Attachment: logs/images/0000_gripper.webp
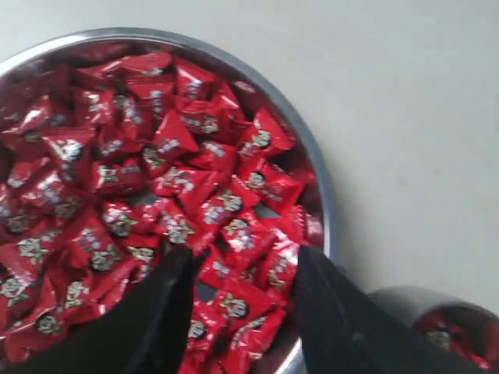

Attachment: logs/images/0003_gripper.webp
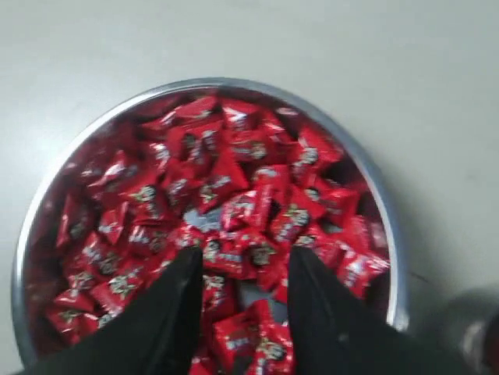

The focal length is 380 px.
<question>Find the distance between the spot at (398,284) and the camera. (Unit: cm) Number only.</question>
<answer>19.6</answer>
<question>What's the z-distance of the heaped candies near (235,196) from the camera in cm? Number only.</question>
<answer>25.6</answer>
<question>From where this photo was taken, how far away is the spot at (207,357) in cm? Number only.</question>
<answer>21.8</answer>
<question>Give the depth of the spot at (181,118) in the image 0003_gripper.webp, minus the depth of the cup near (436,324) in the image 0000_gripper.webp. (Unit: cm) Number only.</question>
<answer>7.3</answer>
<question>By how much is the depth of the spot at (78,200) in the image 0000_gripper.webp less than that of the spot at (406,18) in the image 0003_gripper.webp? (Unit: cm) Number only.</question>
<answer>7.9</answer>
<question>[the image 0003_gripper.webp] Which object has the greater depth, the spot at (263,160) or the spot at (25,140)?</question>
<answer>spot at (25,140)</answer>
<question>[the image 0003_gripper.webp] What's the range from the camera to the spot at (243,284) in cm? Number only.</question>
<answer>24.1</answer>
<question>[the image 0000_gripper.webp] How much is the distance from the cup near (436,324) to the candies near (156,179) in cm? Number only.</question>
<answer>17.5</answer>
